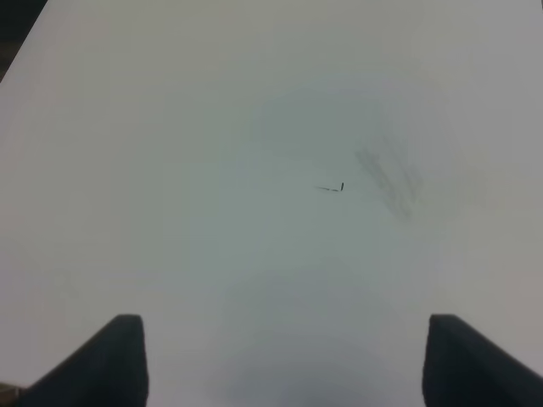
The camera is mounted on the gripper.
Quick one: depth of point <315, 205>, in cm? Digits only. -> 39.7
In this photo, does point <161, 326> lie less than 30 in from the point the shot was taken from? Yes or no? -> yes
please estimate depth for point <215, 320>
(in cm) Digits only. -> 35.5
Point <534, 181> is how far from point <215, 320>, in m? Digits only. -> 0.267
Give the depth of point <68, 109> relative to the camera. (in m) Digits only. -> 0.439
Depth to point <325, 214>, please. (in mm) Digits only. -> 393
